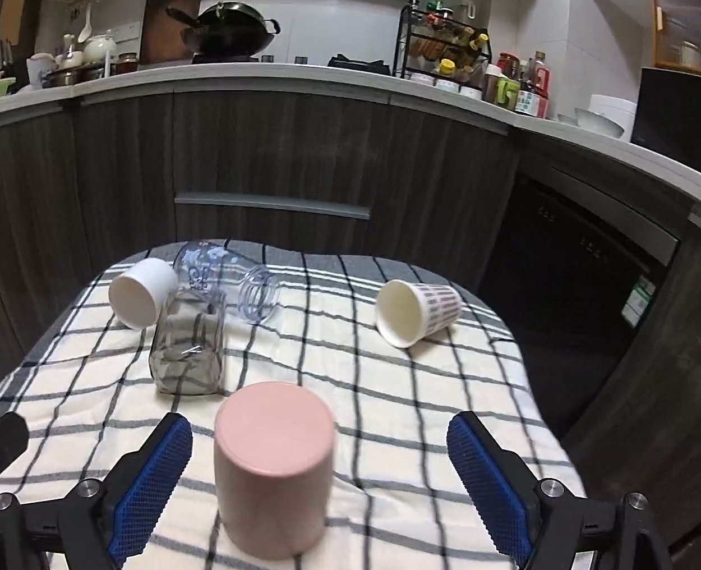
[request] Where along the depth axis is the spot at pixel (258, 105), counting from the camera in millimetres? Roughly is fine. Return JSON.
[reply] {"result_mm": 843}
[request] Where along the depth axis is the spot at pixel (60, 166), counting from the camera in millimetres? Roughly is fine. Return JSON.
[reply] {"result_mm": 762}
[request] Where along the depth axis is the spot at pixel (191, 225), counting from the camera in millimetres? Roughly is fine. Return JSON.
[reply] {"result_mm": 1005}
